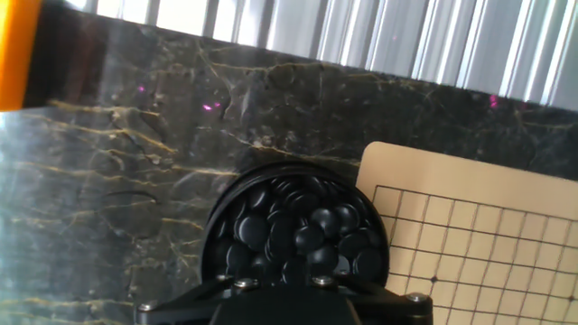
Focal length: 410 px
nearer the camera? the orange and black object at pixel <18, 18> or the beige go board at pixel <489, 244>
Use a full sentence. Weighing the orange and black object at pixel <18, 18> against the beige go board at pixel <489, 244> for camera distance, the nearer is the orange and black object.
